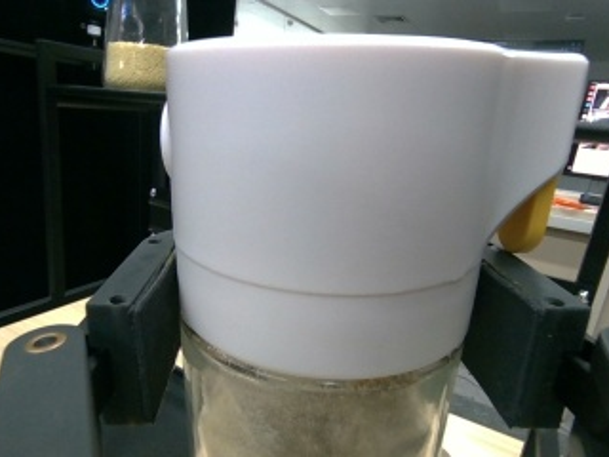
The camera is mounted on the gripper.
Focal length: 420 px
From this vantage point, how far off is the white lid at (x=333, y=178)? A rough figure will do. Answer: 5 cm
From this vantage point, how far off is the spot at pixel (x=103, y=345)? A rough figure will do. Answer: 7 cm
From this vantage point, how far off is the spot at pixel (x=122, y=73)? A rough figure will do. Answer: 27 cm
